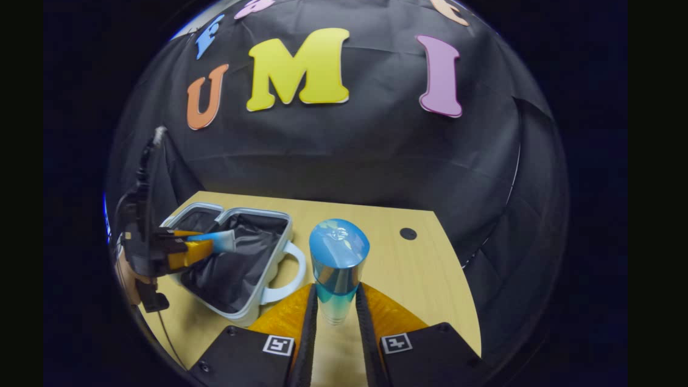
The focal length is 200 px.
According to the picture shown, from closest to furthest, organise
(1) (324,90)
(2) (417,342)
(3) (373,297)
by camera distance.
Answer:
(2) (417,342) → (3) (373,297) → (1) (324,90)

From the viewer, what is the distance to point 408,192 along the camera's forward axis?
73.8cm

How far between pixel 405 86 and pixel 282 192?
0.637 m

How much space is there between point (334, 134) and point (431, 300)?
2.008ft

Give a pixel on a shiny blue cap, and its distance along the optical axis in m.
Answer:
[339, 263], 0.089 m

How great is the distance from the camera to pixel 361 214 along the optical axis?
0.671 meters

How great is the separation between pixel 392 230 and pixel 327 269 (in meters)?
0.534

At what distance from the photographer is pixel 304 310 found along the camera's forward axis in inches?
3.84

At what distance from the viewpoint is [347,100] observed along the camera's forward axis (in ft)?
1.928

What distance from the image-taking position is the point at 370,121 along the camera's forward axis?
62.2 centimetres

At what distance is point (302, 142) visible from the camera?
2.188ft

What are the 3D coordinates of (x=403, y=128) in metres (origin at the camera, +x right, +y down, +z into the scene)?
(0.204, -0.258, 0.633)

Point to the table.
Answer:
(427, 287)

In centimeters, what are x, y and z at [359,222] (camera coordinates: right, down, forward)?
(5.0, 10.2, 62.8)

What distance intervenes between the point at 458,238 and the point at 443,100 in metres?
0.697

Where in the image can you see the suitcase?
[232, 269]

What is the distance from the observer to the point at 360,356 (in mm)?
233

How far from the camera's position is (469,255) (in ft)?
2.940

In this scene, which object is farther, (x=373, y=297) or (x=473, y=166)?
(x=473, y=166)

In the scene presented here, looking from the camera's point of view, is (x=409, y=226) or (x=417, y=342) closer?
(x=417, y=342)
